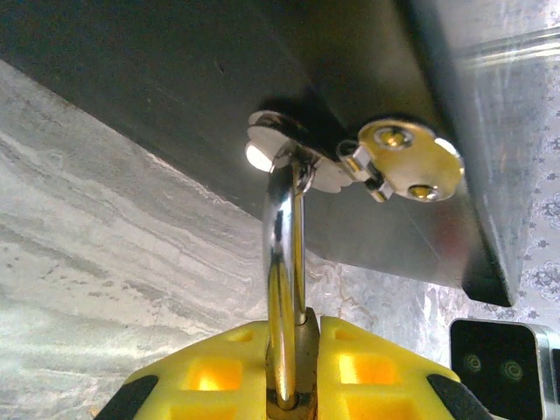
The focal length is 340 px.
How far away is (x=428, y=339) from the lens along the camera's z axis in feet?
1.18

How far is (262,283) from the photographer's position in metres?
0.15

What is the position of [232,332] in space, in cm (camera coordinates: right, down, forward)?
(-1.3, 2.9, 8.3)

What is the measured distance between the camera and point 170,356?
70mm

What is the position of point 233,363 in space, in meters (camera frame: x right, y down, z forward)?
(-0.010, 0.030, 0.068)

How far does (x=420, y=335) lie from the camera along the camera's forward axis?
0.34 metres

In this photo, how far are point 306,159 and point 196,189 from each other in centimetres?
6.3

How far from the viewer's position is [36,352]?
8.3 centimetres

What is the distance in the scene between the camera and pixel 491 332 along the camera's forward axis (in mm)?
162

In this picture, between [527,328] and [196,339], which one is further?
[527,328]

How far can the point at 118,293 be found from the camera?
98 mm

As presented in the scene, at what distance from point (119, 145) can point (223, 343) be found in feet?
0.20

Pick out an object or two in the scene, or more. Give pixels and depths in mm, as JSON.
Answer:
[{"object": "shackle", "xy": [282, 254], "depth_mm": 55}]

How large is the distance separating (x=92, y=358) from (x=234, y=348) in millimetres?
49

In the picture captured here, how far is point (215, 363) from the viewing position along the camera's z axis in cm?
7.0

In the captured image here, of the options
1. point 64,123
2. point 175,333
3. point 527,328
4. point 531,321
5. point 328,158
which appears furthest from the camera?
point 531,321

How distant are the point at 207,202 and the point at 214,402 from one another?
0.07 m
